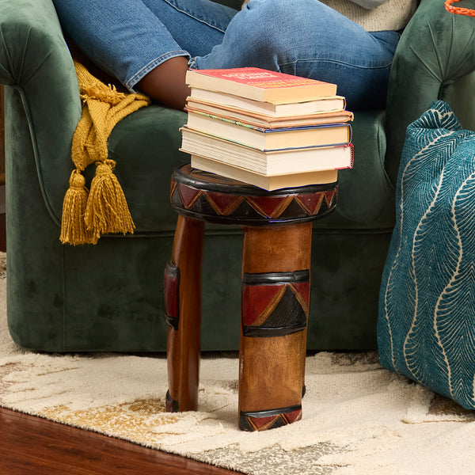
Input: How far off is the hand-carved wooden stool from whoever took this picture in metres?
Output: 1.53 meters or so.
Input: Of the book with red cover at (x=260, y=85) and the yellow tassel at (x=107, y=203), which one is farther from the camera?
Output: The yellow tassel is the more distant one.
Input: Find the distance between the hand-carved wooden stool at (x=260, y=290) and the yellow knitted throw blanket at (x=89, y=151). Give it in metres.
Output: It comes to 0.41 meters.
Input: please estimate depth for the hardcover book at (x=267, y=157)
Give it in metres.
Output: Estimated at 1.45 meters.
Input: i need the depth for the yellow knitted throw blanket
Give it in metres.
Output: 1.76 meters.
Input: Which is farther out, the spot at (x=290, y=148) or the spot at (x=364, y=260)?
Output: The spot at (x=364, y=260), I'd say.
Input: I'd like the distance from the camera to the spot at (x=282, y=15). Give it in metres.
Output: Estimated at 1.70 meters.
